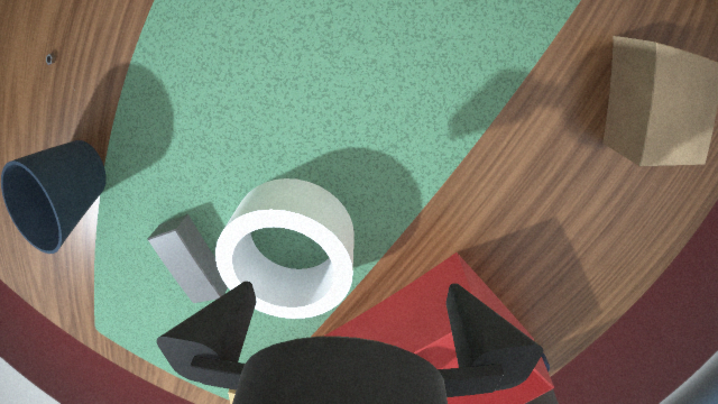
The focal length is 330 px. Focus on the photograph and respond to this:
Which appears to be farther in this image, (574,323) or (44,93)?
(574,323)

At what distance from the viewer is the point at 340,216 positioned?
0.243 metres

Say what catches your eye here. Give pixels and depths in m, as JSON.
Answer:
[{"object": "cup", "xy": [63, 185], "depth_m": 0.184}, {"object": "box", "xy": [660, 103], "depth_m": 0.160}, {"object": "block", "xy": [189, 259], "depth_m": 0.256}, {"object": "nut", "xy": [51, 58], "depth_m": 0.186}]

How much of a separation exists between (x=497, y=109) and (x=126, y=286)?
16.58 inches

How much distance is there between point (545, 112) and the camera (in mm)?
220

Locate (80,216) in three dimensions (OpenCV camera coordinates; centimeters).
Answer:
(-23.7, 1.2, 21.1)

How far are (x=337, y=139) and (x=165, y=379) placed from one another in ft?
1.567

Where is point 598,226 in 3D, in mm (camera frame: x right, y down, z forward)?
(238, 24, 269)

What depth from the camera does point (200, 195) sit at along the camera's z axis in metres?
0.257

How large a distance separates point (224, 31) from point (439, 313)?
0.860 ft

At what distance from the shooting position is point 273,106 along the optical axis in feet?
0.729

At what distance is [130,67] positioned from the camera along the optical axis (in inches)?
7.99

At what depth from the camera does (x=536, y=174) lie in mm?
245

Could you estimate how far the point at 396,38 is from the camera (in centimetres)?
20.0

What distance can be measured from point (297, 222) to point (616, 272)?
0.358 meters

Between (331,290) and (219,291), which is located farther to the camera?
(219,291)

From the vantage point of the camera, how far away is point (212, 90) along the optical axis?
21.5 centimetres
